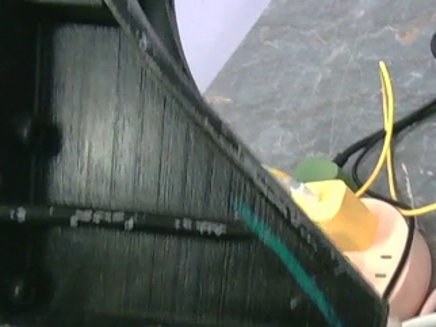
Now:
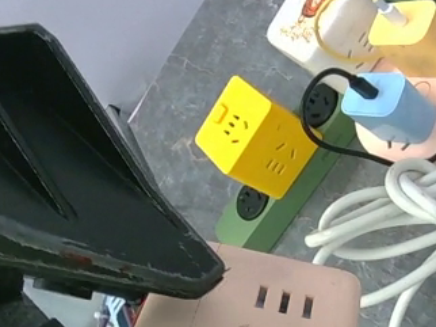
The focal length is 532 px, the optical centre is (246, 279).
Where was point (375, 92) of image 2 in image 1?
hidden
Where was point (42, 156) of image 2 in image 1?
moved
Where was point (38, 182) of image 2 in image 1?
moved
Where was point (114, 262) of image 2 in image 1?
moved
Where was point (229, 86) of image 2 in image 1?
hidden
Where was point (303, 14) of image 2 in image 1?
hidden
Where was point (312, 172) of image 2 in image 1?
out of view
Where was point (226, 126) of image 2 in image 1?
hidden
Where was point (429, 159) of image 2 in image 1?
out of view
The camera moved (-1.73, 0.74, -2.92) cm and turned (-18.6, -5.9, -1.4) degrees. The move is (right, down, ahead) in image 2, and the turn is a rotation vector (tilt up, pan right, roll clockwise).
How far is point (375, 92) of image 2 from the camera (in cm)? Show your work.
Match in image 1: hidden, so can't triangulate
Depth by eye ≈ 31.5 cm
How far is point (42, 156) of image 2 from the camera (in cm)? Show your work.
Match in image 1: it moved, so can't triangulate
Depth by eye ≈ 12.8 cm
